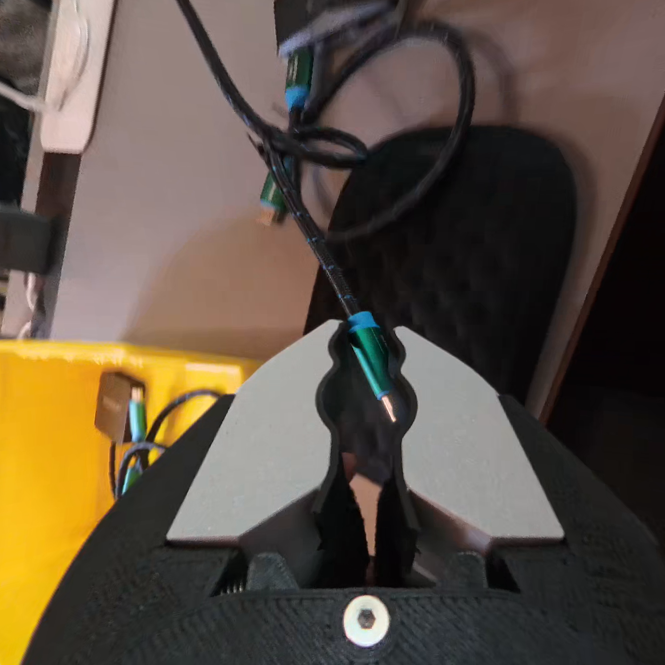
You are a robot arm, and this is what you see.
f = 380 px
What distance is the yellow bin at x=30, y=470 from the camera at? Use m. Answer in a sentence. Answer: In this image, the depth of the yellow bin at x=30, y=470 is roughly 0.372 metres.
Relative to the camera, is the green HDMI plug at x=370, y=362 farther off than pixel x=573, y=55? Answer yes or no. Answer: no
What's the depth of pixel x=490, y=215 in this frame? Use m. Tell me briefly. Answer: Pixel x=490, y=215 lies at roughly 0.163 metres from the camera.
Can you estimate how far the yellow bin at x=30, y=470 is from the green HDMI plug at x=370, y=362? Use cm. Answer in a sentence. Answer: A straight line from the green HDMI plug at x=370, y=362 to the yellow bin at x=30, y=470 would be 39.5 centimetres long.
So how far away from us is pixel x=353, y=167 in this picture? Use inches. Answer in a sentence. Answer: Relative to the camera, pixel x=353, y=167 sits at a depth of 8.4 inches.
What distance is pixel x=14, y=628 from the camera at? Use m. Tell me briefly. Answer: Measured from the camera, pixel x=14, y=628 is 0.284 metres away.
